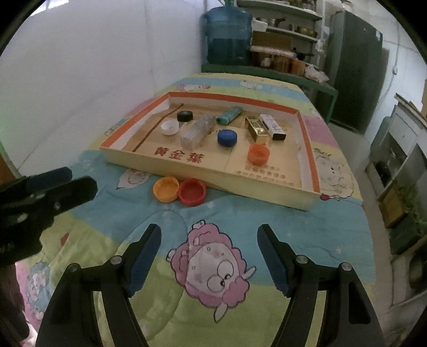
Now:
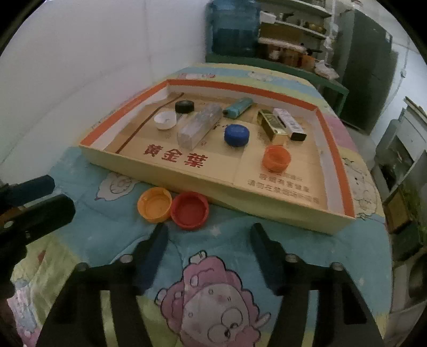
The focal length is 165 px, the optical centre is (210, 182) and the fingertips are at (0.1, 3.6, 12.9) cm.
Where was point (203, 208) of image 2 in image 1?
[202, 190]
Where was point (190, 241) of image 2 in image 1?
[192, 213]
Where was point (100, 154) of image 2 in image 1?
[118, 153]
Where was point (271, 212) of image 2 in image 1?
[253, 192]
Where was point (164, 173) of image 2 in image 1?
[172, 166]
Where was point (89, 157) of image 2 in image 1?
[107, 158]
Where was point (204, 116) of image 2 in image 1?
[201, 123]
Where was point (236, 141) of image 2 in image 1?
[227, 142]
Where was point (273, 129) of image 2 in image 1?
[256, 131]
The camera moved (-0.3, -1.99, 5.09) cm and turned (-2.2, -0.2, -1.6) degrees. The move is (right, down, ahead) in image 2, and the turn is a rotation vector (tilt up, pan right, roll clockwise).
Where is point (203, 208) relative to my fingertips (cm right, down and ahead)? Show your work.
Match in image 1: (202, 190)
Lens distortion: small
With the camera's turn undone = (202, 190) rotated by (2.2, 0.2, 1.6) degrees = (202, 183)
Disparity in y = 183 - 208 = -25 px
Pixels from centre = 183 - 182 = 1 px
Depth = (focal length * move down - pixels from centre * move ahead) / disparity = (165 * (-1.99) - 1 * 5.09) / (-25) = (-328.35 - 5.09) / (-25) = -333.44 / (-25) = 13.3 cm
Right of the camera = (x - centre x) * depth / focal length = (203 - 210) * 13.3 / 165 = -0.6 cm
Down from the camera = (y - centre y) * depth / focal length = (208 - 182) * 13.3 / 165 = 2.1 cm
Offset = (right, down, depth) - fingertips = (-0.6, 2.1, 13.3) - (0.1, 3.6, 12.9) = (-0.7, -1.5, 0.4) cm
Would the fingertips close on that exact spot? maybe
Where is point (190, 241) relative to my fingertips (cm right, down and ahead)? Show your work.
Match in image 1: (192, 213)
Lens distortion: small
With the camera's turn undone = (192, 213) rotated by (2.2, 0.2, 1.6) degrees = (192, 206)
Disparity in y = 206 - 241 = -35 px
Pixels from centre = 206 - 182 = 24 px
Depth = (focal length * move down - pixels from centre * move ahead) / disparity = (165 * (-1.99) - 24 * 5.09) / (-35) = (-328.35 - 122.16) / (-35) = -450.51 / (-35) = 12.9 cm
Right of the camera: about -1.7 cm
Down from the camera: about 4.9 cm
Offset = (right, down, depth) - fingertips = (-1.7, 4.9, 12.9) - (0.1, 3.6, 12.9) = (-1.8, 1.3, 0.0) cm
Would the fingertips close on that exact spot? maybe
